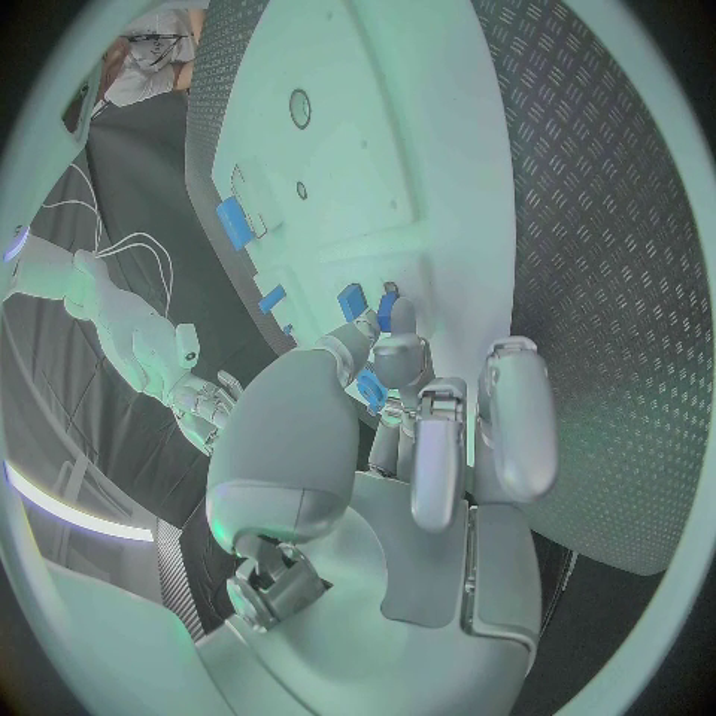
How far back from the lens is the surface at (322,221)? 14.0 cm.
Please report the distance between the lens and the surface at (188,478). 92.3 cm.
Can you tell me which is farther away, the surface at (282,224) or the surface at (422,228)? The surface at (282,224).
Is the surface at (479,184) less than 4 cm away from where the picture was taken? No.
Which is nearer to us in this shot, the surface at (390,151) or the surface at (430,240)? The surface at (390,151).
